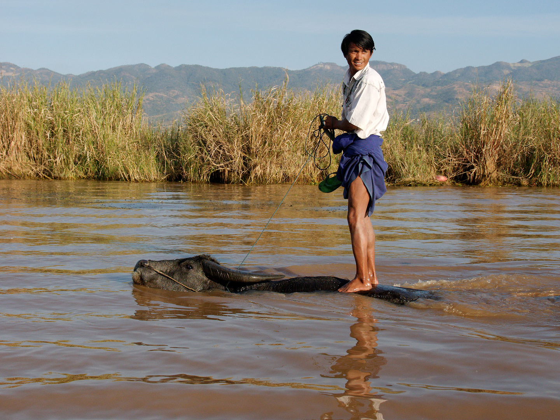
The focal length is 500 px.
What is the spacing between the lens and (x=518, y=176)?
13.6 metres

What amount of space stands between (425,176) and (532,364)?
12.2 metres

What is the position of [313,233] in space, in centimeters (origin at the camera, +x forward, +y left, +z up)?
(618, -41, -29)

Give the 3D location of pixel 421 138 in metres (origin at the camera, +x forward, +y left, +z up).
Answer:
(15.15, -4.31, 2.17)

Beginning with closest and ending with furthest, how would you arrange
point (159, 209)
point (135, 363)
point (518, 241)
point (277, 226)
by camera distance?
point (135, 363), point (518, 241), point (277, 226), point (159, 209)

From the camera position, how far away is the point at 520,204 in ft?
30.1

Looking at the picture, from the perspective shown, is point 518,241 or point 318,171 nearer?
point 518,241

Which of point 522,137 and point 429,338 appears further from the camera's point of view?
point 522,137

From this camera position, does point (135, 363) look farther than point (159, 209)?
No

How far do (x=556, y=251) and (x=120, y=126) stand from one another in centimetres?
1160

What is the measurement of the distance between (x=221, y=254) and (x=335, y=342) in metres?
2.55

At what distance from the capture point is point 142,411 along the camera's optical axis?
5.53 ft

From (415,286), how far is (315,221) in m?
3.42

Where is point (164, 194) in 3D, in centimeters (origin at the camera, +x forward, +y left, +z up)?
(1063, 246, 34)

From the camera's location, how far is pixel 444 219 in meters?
7.34

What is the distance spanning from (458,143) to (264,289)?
461 inches

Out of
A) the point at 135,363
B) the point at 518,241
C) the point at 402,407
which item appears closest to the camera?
the point at 402,407

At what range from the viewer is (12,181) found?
43.1 feet

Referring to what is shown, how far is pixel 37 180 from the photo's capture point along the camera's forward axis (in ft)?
43.9

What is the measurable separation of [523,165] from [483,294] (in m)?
11.6

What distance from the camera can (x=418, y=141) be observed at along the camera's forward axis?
14898 mm

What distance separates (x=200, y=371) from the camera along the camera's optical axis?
2.04 meters

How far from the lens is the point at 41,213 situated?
7365 millimetres
